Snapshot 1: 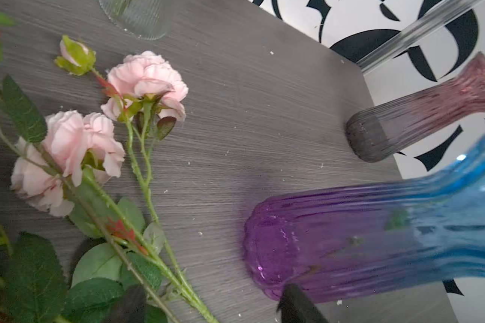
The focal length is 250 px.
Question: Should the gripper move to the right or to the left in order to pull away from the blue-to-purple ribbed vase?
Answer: Left.

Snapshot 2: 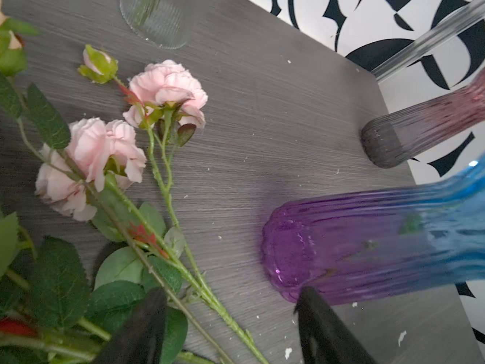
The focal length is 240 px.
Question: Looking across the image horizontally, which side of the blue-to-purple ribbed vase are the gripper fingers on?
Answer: Left.

